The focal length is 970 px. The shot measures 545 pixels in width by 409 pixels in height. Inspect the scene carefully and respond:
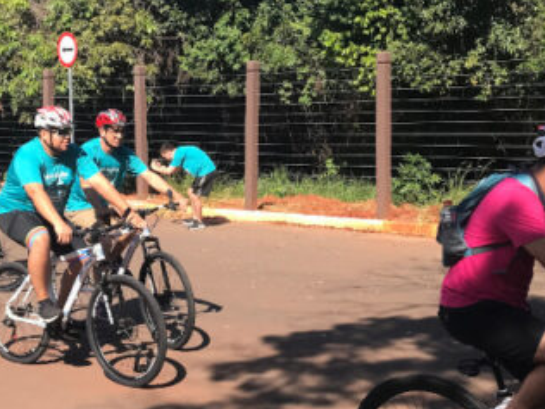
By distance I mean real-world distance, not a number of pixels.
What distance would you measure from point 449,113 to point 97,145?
888 cm

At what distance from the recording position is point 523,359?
3.74m

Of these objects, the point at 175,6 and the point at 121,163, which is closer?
the point at 121,163

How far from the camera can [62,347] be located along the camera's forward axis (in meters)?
7.50

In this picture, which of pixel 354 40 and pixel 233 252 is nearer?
pixel 233 252

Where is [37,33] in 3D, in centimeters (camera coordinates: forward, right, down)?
(2188, -530, -384)

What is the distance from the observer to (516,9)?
1641cm

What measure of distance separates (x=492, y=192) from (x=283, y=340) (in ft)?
13.0

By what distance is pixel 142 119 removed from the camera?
17.4 meters

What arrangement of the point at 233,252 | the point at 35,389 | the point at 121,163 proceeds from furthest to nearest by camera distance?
1. the point at 233,252
2. the point at 121,163
3. the point at 35,389

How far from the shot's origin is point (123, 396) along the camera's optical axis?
6198 millimetres

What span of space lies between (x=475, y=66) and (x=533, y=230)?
1276 cm

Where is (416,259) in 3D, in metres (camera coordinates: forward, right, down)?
(11.51, 1.70, 0.65)

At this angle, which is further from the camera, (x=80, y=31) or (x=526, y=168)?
(x=80, y=31)

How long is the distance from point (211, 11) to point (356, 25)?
4.93 meters

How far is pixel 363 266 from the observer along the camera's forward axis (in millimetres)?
10999

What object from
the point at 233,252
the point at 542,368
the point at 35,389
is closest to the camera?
the point at 542,368

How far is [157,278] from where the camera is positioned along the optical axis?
25.1 feet

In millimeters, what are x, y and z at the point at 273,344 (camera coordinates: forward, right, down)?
(7406, 6, 1062)

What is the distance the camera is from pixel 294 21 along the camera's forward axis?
814 inches

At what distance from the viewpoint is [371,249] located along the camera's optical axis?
12.3 m

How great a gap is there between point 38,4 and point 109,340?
18.5m

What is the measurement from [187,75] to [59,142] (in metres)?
14.7
